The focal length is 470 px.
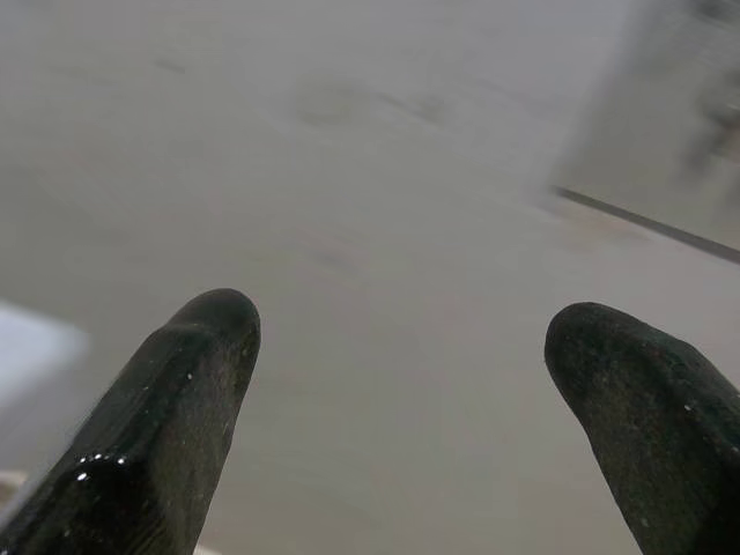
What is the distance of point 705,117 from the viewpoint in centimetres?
38.8

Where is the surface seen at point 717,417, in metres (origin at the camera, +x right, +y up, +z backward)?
(0.045, -0.018, -0.062)

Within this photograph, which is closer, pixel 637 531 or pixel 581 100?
pixel 637 531

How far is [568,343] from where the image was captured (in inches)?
3.74

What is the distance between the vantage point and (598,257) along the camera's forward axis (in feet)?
1.48

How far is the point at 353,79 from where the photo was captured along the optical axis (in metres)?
0.45

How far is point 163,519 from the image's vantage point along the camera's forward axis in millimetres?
63

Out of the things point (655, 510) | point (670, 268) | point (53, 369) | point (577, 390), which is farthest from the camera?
point (53, 369)

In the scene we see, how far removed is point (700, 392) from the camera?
6.5 cm

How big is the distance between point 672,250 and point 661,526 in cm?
43.8

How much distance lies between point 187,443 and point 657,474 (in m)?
0.07

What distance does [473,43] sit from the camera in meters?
0.41

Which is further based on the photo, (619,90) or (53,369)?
(53,369)

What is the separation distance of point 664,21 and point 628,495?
0.43 meters

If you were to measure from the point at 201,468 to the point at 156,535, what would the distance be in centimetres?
1.2

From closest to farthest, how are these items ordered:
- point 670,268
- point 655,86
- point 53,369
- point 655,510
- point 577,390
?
1. point 655,510
2. point 577,390
3. point 655,86
4. point 670,268
5. point 53,369

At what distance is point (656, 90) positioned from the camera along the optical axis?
39.1cm

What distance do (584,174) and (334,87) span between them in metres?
0.25

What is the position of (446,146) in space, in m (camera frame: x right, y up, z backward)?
(0.069, 0.125, -0.450)

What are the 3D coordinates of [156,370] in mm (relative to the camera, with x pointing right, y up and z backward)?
(-31, -13, -67)

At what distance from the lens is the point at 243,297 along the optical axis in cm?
9.9

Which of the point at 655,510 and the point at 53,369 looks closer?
the point at 655,510

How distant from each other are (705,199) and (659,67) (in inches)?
4.76
